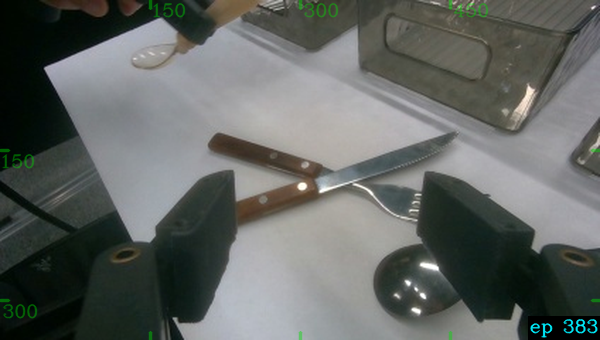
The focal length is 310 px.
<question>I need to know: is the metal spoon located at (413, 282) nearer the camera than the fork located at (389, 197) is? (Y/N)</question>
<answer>Y</answer>
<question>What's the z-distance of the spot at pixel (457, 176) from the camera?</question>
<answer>205 millimetres</answer>
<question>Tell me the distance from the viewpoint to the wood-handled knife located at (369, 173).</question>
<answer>209 millimetres</answer>
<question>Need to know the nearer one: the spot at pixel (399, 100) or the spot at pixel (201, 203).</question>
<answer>the spot at pixel (201, 203)</answer>
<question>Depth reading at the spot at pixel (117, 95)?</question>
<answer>336 millimetres</answer>
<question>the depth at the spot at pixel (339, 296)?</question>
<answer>169 millimetres</answer>
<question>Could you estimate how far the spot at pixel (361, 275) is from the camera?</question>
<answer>175 millimetres</answer>
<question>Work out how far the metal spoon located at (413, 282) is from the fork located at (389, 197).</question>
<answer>57 millimetres</answer>
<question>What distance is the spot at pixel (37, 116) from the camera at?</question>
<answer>1116 millimetres</answer>
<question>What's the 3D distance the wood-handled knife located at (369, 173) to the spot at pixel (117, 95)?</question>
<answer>290 millimetres</answer>
